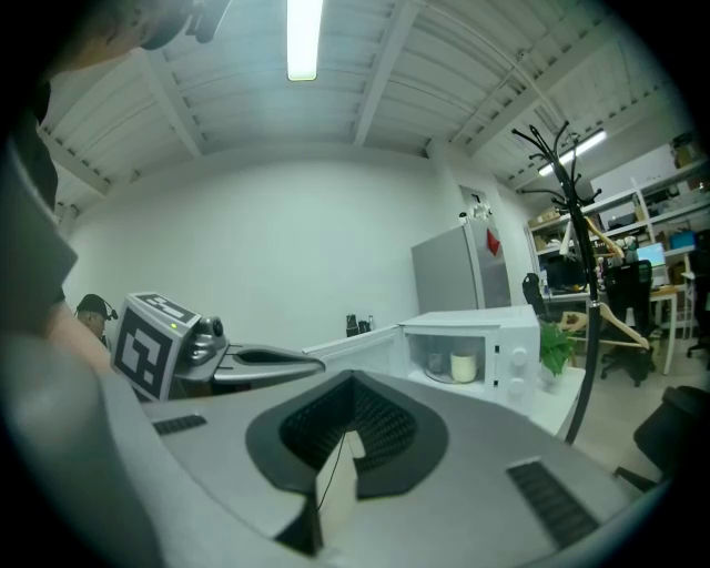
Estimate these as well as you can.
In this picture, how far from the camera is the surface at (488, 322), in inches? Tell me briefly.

Relative to the camera, the surface at (488, 322) sits at a depth of 15.0in.

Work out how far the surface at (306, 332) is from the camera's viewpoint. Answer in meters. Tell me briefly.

Seen from the camera, the surface at (306, 332) lies at a depth of 1.147m.

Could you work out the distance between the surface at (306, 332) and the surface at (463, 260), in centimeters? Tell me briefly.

Measured point to point, the surface at (306, 332) and the surface at (463, 260) are 114.5cm apart.

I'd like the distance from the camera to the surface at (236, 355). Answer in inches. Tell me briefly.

The depth of the surface at (236, 355) is 5.7in.

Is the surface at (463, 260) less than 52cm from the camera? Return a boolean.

False

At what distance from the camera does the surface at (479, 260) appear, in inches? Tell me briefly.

In this image, the depth of the surface at (479, 260) is roughly 33.0in.

